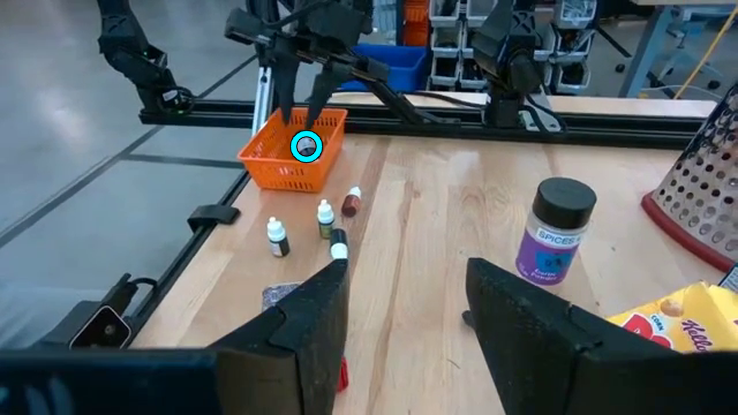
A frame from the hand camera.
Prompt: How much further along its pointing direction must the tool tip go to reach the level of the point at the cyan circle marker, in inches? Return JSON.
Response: {"result_in": 16.9}

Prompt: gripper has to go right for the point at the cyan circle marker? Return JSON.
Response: {"result": false}

